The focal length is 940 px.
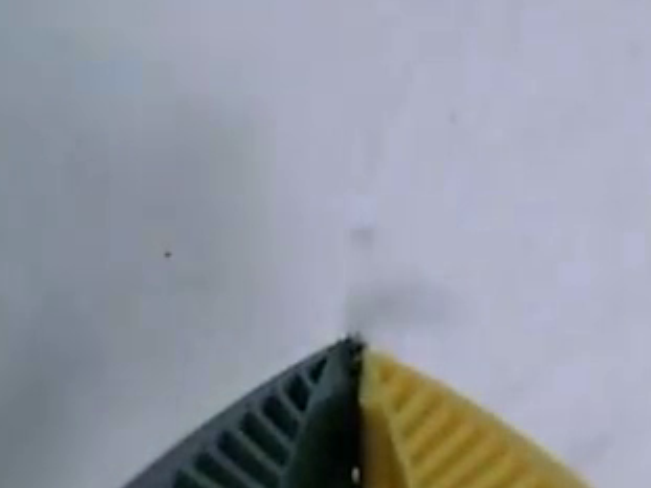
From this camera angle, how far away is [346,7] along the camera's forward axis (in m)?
0.199

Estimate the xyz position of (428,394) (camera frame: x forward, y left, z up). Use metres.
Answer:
(0.118, -0.013, -0.019)

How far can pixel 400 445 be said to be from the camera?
0.361 ft

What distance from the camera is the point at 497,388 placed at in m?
0.178

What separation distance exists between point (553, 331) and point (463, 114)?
0.158 feet

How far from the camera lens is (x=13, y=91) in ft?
0.621

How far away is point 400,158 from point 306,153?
19 mm

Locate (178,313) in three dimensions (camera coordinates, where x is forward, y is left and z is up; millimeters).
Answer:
(179, 27, -13)

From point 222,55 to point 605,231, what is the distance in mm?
86

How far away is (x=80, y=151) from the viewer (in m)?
0.186

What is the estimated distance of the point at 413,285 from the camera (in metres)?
0.182

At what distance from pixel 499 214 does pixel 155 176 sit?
0.068 metres

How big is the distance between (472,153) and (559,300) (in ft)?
0.113

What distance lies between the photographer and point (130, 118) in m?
0.189

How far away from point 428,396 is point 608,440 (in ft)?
0.239

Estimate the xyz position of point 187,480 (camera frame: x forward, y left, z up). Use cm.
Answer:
(10.3, 1.4, -2.5)

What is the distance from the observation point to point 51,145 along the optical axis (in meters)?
0.187

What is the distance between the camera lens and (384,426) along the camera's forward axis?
116 millimetres
